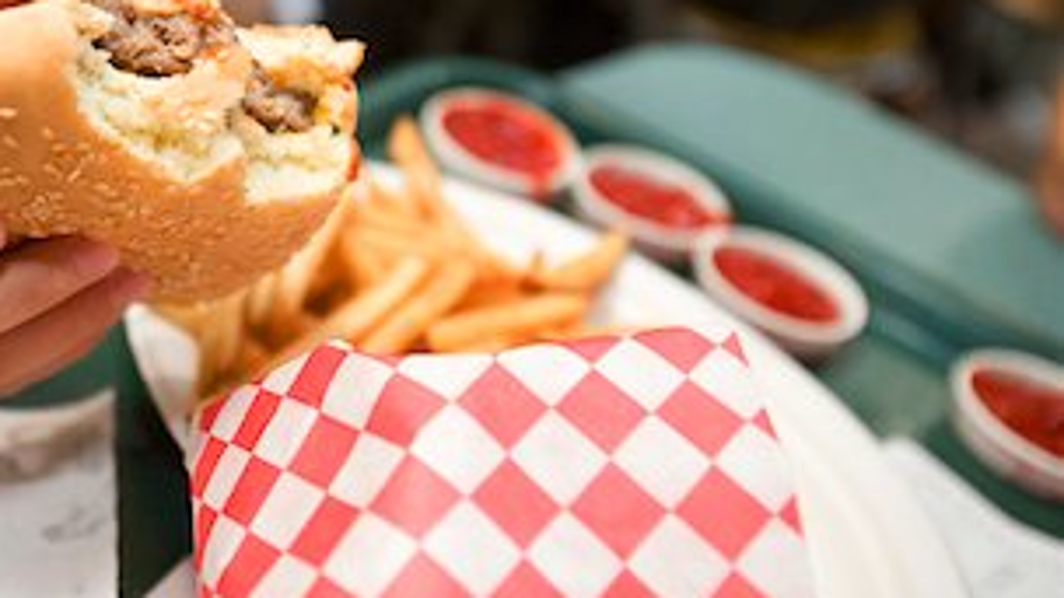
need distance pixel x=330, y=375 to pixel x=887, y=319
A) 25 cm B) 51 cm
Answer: A)
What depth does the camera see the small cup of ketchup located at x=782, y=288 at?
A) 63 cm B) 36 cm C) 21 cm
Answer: A)
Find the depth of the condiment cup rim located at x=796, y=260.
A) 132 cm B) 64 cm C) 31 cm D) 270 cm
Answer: B)
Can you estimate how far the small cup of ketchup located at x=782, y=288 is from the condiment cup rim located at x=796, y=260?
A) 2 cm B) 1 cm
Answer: A)
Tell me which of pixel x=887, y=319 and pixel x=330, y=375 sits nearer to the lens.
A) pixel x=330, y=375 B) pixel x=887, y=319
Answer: A)
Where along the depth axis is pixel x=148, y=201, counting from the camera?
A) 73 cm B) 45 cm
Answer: B)
